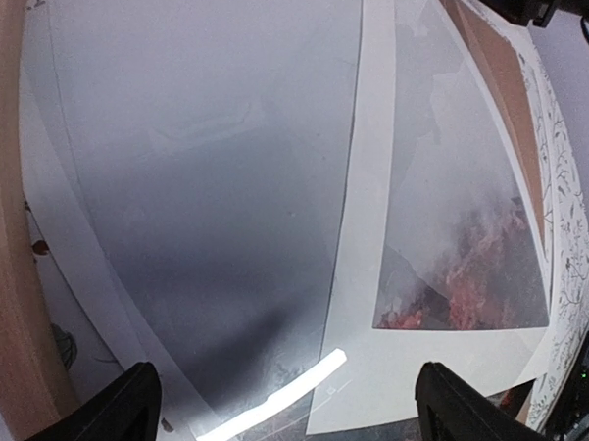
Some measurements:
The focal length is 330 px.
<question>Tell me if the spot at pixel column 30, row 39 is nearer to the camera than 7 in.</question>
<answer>Yes.</answer>
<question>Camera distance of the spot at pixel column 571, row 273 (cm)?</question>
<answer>31.0 cm.</answer>
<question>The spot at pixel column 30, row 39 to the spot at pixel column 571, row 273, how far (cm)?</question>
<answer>Somewhere around 51.4 cm.</answer>
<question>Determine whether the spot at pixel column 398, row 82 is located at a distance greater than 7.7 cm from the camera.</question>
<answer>Yes.</answer>
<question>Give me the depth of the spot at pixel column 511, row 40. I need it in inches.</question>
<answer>Roughly 11.5 in from the viewpoint.</answer>
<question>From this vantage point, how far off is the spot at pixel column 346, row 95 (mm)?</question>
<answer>I'd say 154 mm.</answer>
